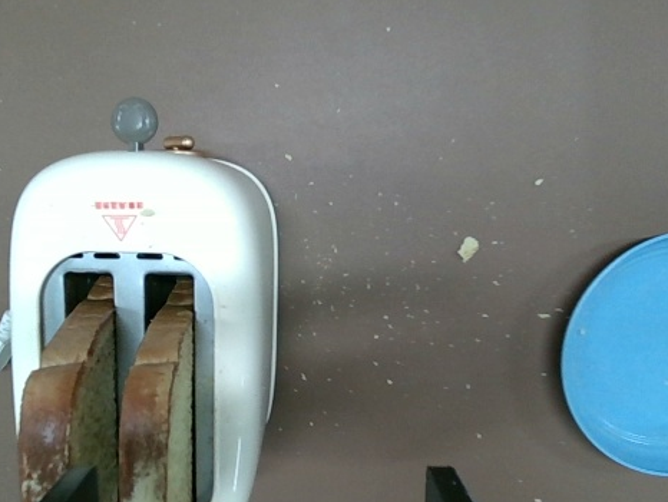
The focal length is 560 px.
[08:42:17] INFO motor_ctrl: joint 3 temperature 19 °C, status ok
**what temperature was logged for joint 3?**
19 °C

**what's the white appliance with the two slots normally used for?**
toasting bread

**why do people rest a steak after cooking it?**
resting lets the juices settle back into the meat so it stays moist.

**depth of the blue plate located at (667,356)
(in centimeters)**
46.3

**Where along the depth axis is the spot at pixel (360,85), counting from the camera? (in centimeters)**
43.0

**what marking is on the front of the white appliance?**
red writing above a red triangle symbol

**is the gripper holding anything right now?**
no, the gripper doesn't seem to be holding anything.

**what depth is the spot at pixel (204,145) at
(in centimeters)**
42.7

